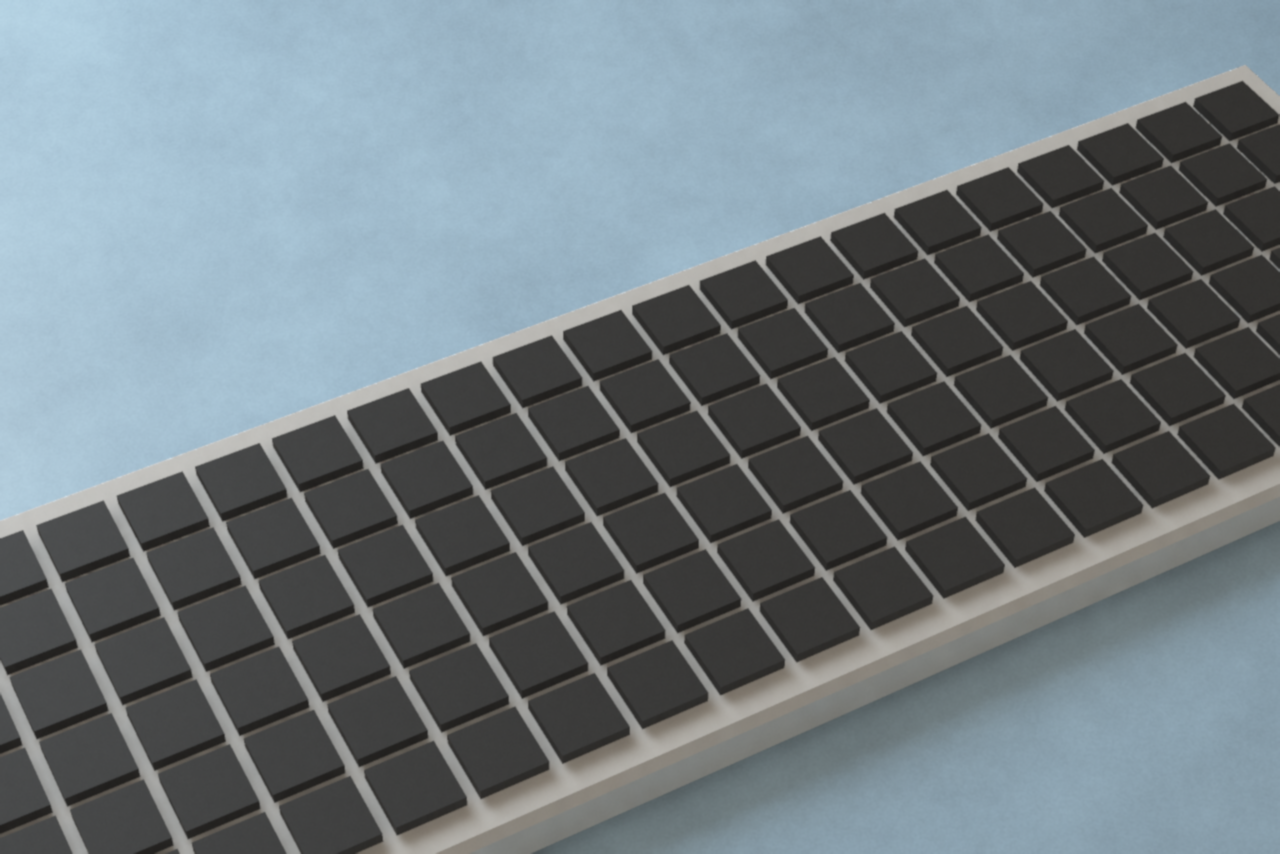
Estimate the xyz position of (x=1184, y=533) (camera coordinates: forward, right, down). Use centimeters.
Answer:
(56.7, 12.4, 2.4)

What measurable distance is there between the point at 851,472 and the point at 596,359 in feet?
0.226

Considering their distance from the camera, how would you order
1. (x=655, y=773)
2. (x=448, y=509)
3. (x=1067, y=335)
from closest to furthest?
(x=655, y=773), (x=448, y=509), (x=1067, y=335)

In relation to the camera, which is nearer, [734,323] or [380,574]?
[380,574]

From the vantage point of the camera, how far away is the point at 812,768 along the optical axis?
1.761 feet

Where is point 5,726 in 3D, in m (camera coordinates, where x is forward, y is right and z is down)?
(0.521, -0.133, 0.063)

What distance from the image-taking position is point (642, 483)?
569 mm

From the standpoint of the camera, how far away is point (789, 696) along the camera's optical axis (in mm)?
533

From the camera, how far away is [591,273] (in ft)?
2.101

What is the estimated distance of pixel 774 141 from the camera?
0.676m

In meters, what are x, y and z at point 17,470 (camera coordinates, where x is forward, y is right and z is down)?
(0.592, -0.148, 0.010)

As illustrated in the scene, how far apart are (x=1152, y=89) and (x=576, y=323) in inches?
7.60

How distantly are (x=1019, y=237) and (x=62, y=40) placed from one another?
276 mm

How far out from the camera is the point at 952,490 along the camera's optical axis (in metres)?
0.572

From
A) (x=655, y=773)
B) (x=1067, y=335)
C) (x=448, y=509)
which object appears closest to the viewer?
(x=655, y=773)

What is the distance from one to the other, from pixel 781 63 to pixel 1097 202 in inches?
4.30

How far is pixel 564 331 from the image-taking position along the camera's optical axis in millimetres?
602

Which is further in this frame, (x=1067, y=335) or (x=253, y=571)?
(x=1067, y=335)

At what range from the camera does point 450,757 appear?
1.708 ft

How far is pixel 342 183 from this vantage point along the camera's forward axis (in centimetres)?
66.2

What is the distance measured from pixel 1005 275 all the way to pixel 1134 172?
5.5cm

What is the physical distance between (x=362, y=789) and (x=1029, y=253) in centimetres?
22.3
